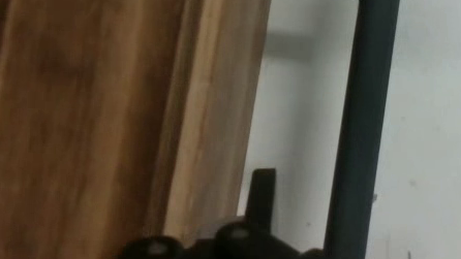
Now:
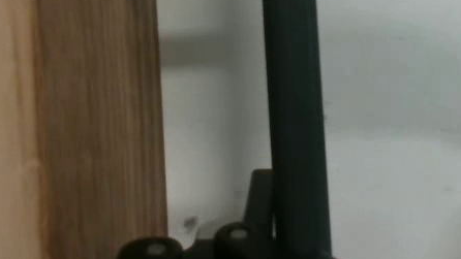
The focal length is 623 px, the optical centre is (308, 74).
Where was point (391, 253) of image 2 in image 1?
out of view
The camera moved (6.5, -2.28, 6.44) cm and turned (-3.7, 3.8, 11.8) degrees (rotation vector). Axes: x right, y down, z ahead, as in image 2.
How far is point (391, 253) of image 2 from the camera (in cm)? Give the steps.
Same point in image 1: out of view, so can't triangulate
Depth by eye ≈ 24.0 cm
